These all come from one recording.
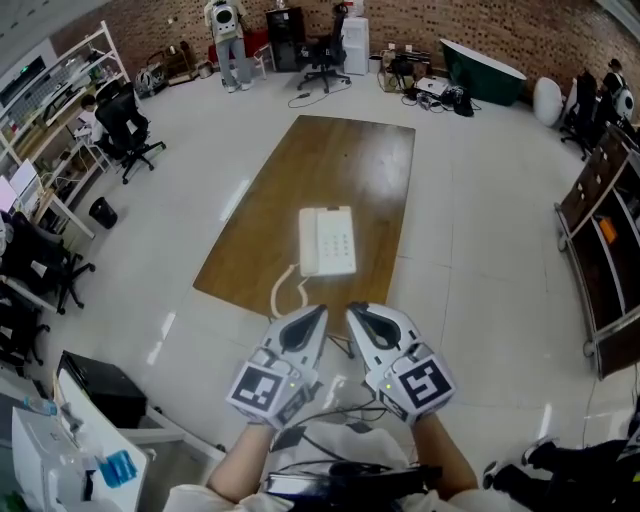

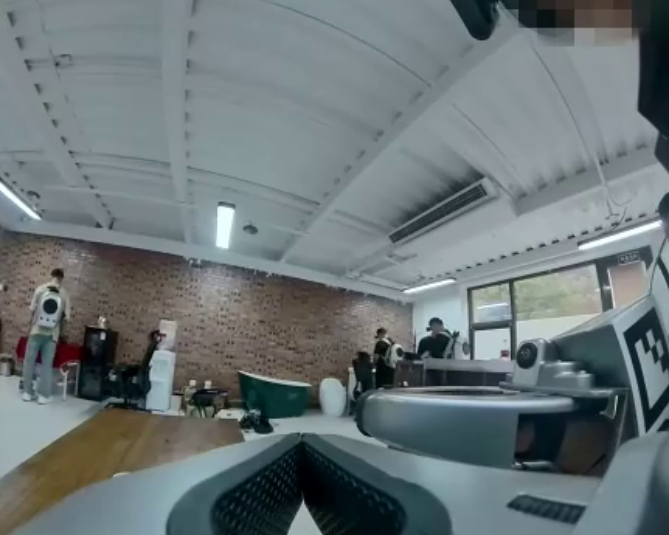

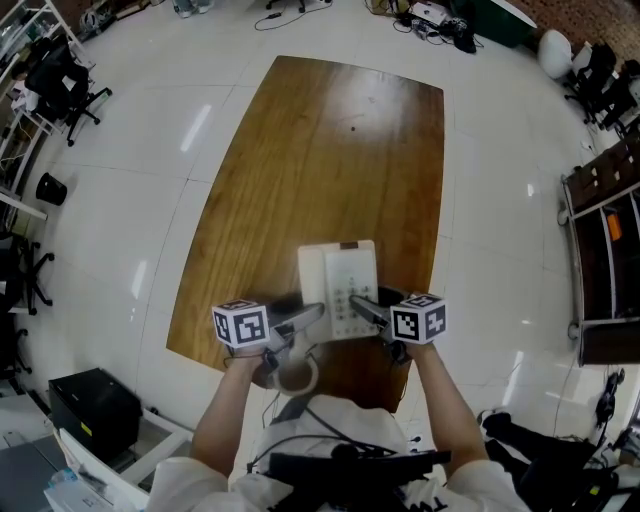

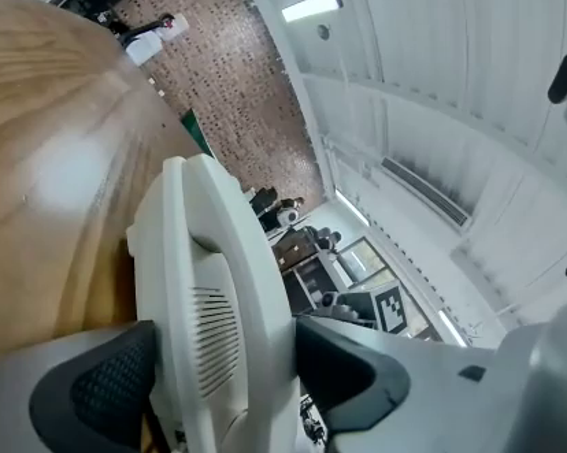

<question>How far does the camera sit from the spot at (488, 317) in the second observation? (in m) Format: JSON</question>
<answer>{"result_m": 3.90}</answer>
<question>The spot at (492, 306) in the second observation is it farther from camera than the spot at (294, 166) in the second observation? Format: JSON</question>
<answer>{"result": true}</answer>
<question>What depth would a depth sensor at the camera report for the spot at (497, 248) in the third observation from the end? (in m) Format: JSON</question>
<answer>{"result_m": 3.38}</answer>
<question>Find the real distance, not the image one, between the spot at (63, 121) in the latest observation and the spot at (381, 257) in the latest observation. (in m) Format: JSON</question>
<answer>{"result_m": 5.08}</answer>
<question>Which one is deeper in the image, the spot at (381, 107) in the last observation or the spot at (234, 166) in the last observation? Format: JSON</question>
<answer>{"result": "spot at (234, 166) in the last observation"}</answer>
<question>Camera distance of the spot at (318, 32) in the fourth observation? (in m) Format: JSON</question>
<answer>{"result_m": 1.80}</answer>
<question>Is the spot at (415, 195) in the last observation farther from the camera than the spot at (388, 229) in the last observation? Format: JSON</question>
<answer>{"result": false}</answer>
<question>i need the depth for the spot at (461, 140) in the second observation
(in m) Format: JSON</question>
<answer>{"result_m": 1.78}</answer>
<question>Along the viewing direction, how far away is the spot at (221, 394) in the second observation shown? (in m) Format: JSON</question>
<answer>{"result_m": 2.51}</answer>
